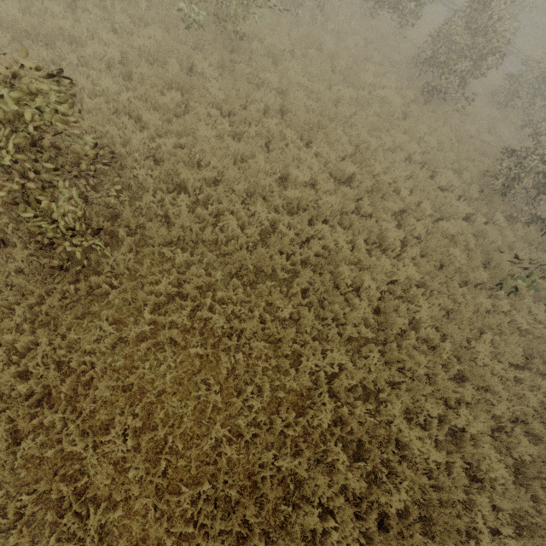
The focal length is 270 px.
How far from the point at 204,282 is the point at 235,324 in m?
1.17

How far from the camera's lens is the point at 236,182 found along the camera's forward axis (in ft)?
23.5

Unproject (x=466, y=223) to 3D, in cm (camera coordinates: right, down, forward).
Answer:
(683, -174, 966)

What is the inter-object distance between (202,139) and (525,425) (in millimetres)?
11462

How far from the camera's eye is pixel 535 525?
581 centimetres

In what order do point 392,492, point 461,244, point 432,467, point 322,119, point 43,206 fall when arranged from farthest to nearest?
point 322,119
point 461,244
point 432,467
point 392,492
point 43,206

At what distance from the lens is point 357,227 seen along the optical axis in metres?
7.67

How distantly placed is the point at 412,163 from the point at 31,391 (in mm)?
13015

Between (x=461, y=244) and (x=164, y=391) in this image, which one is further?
(x=461, y=244)

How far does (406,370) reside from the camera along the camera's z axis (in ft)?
20.9

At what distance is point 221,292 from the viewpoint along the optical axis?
603cm

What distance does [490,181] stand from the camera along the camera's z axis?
11.1 meters

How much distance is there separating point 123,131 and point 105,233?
2930 mm

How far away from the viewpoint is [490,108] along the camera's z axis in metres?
14.5

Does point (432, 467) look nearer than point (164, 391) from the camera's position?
No

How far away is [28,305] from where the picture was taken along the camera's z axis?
4922 millimetres

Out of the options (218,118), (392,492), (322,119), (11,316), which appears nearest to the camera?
(11,316)

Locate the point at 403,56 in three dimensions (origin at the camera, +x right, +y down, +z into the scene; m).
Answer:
(6.94, -11.46, 14.47)

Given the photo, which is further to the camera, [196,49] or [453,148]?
[453,148]

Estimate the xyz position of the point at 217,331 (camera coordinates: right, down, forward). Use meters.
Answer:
(-1.12, 1.19, 5.58)

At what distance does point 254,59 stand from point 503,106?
15053 millimetres

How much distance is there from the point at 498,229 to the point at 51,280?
1396 centimetres

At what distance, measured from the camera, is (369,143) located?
9773 millimetres
